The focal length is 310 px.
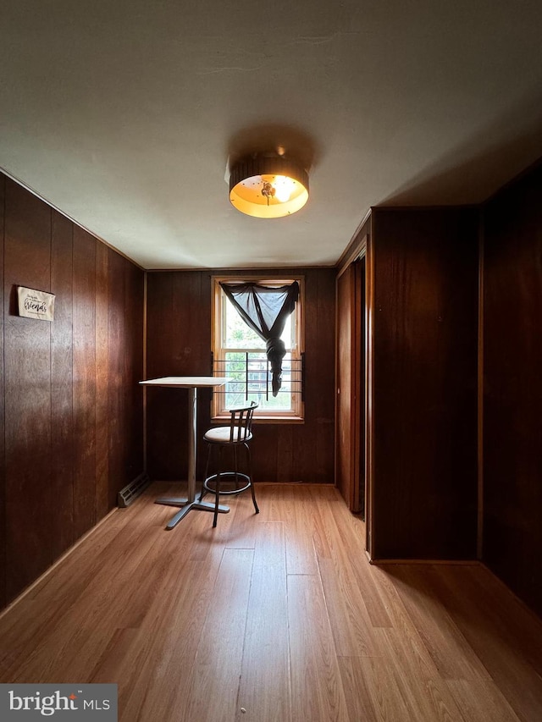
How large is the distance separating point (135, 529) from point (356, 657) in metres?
1.72

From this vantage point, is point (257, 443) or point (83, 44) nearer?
point (83, 44)

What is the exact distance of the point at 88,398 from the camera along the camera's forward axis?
7.60 ft

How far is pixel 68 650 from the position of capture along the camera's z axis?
1354mm

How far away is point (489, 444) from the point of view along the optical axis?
1.87 m

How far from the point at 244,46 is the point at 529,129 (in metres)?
1.21

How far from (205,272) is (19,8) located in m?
2.42

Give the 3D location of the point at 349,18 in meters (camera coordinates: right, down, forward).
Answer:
(0.22, -0.96, 0.86)

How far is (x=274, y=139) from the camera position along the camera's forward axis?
1.32 metres

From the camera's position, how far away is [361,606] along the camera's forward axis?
63.3 inches

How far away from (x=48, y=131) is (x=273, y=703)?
2.42m

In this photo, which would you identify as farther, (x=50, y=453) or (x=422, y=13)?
(x=50, y=453)

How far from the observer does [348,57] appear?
3.16 ft

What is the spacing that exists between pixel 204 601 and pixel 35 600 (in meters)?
0.90

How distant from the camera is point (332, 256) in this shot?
2.91 meters

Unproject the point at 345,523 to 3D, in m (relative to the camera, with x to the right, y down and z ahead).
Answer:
(0.59, 1.28, 2.43)

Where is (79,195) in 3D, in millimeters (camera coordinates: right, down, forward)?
(-1128, -971, 1817)

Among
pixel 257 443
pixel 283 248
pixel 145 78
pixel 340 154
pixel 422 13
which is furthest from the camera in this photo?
pixel 257 443

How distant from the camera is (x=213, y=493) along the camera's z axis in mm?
2916

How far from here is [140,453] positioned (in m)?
3.15

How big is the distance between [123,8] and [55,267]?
60.1 inches

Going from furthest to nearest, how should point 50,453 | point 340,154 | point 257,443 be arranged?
point 257,443 > point 50,453 > point 340,154

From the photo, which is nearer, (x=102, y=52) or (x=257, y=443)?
(x=102, y=52)
